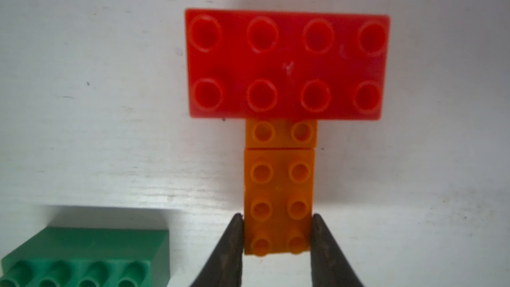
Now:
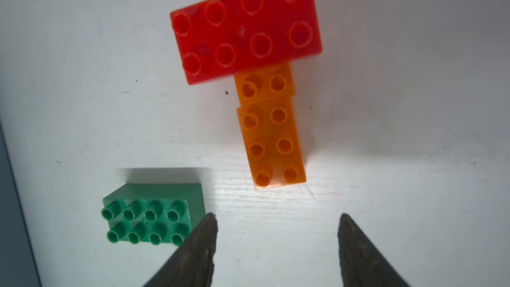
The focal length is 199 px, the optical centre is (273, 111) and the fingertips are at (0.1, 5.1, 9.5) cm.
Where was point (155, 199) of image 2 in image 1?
[99, 260]
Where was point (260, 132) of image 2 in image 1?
[271, 188]
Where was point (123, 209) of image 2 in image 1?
[38, 277]
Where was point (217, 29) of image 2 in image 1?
[257, 57]
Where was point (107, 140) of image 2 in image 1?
[23, 162]
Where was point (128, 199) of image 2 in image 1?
[49, 259]
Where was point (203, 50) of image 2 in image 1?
[229, 78]
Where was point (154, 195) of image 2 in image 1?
[97, 252]
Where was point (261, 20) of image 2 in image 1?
[322, 64]
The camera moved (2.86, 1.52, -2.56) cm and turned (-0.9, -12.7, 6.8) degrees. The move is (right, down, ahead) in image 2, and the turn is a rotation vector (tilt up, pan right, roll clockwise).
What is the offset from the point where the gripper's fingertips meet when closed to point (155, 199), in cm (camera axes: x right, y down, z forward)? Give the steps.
Same point in image 1: (99, 260)
Lens distortion: small
Without the rotation = (99, 260) rotated by (0.9, 12.7, -6.8) degrees = (181, 250)
Disparity in y = 250 - 199 = 51 px
Pixels from centre = 250 - 111 = 139 px
Depth = (focal length * move down - pixels from centre * move ahead) / disparity = (199 * 1.52 - 139 * (-2.56)) / 51 = (302.48 - (-355.84)) / 51 = 658.32 / 51 = 12.9 cm
Right of the camera: about -7.6 cm
Down from the camera: about 5.3 cm
From the fingertips = (right, down, depth) - fingertips = (-7.6, 5.3, 12.9) - (0.1, 5.1, 9.5) = (-7.7, 0.2, 3.4) cm
Between the fingers? no
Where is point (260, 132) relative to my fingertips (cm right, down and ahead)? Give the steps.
Same point in image 1: (271, 188)
Lens distortion: small
Without the rotation = (271, 188) rotated by (0.9, 12.7, -6.8) degrees = (325, 184)
Disparity in x = 325 - 260 = 65 px
Pixels from centre = 325 - 273 = 52 px
Depth = (focal length * move right - pixels from centre * move ahead) / disparity = (199 * 2.86 - 52 * (-2.56)) / 65 = (569.14 - (-133.12)) / 65 = 702.26 / 65 = 10.8 cm
Right of the camera = (x - centre x) * depth / focal length = (260 - 273) * 10.8 / 199 = -0.7 cm
Down from the camera = (y - centre y) * depth / focal length = (132 - 111) * 10.8 / 199 = 1.1 cm
From the fingertips = (right, down, depth) - fingertips = (-0.7, 1.1, 10.8) - (0.1, 5.1, 9.5) = (-0.8, -4.0, 1.3) cm
Between the fingers? no
